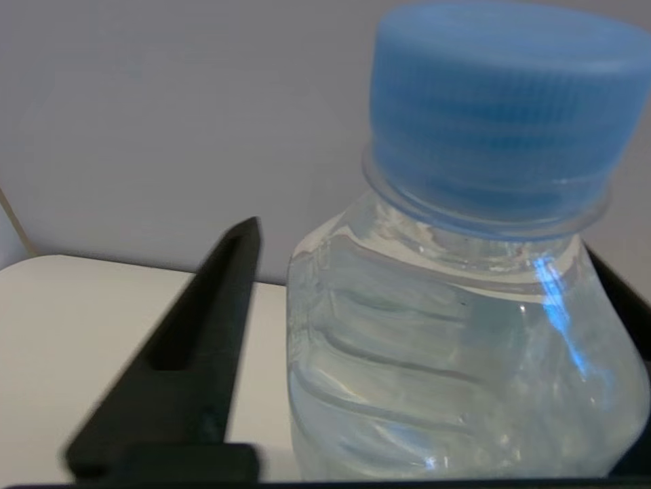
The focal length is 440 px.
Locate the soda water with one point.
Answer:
(460, 367)

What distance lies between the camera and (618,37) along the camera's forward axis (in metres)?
0.156

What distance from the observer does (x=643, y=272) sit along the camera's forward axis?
209 millimetres

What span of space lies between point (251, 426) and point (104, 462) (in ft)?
0.450

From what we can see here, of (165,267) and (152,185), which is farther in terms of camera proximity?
(165,267)

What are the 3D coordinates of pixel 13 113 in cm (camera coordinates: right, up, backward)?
(-15.6, 6.6, -23.5)

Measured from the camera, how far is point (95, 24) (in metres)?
0.197

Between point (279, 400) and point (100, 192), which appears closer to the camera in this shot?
point (279, 400)

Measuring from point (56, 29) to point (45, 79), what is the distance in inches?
1.07

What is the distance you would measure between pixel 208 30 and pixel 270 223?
3.80 inches

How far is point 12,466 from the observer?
0.606 ft

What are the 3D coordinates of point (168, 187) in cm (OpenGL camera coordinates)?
(-8.3, 3.0, -24.3)

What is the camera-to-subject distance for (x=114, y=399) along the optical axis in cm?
7.2

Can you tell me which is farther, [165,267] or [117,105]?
[165,267]

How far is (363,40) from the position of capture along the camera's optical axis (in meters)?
0.176

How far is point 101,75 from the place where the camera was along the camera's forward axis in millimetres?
211

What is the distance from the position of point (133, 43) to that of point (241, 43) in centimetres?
4.9

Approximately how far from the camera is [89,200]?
0.261 meters
